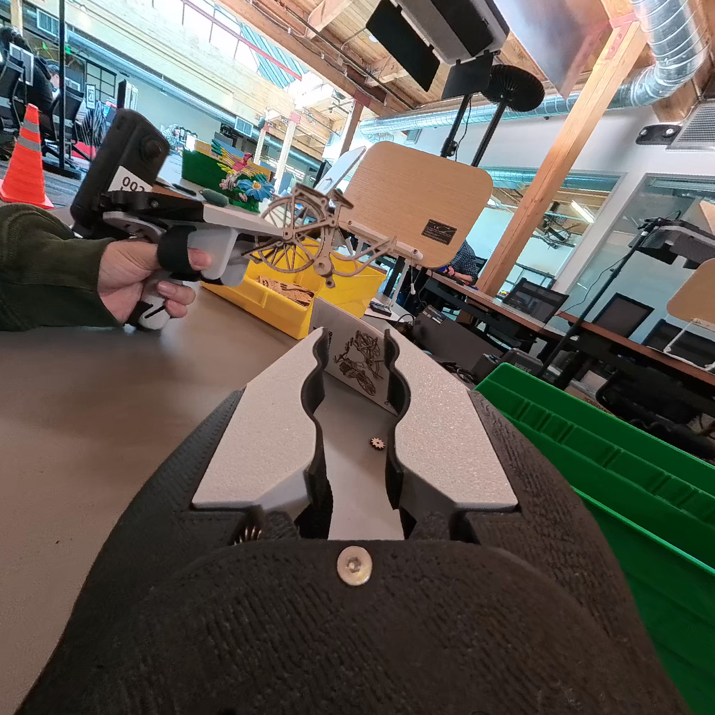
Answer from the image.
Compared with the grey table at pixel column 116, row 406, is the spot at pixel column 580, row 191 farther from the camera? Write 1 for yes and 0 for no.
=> 1
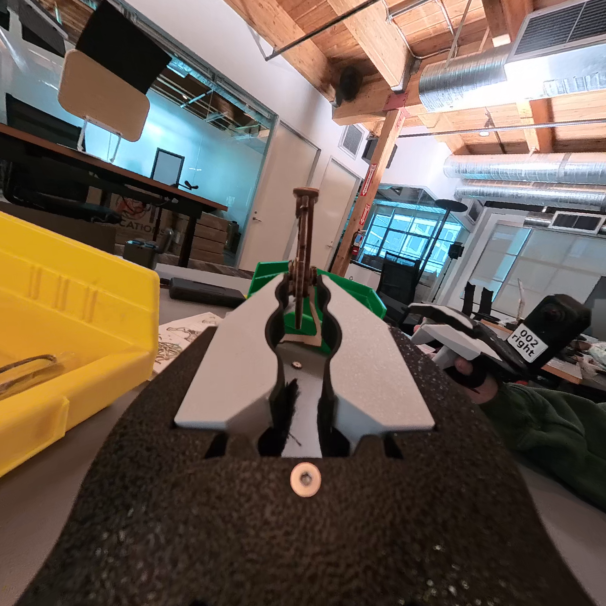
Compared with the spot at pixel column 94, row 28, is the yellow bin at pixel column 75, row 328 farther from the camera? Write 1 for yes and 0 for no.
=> 0
